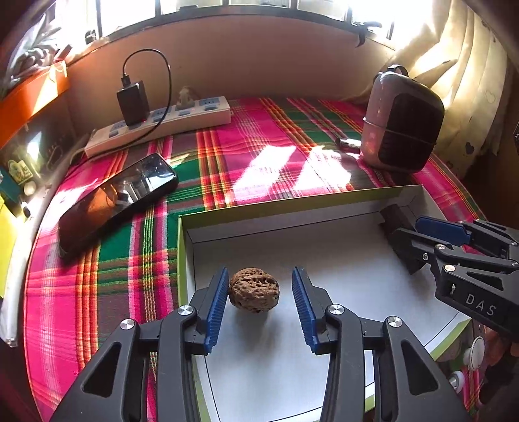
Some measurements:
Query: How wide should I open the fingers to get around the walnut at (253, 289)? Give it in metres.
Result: 0.030 metres
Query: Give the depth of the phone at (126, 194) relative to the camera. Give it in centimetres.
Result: 17.2 centimetres
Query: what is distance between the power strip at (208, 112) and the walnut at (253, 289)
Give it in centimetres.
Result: 25.8 centimetres
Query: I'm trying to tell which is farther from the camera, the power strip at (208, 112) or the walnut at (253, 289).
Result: the power strip
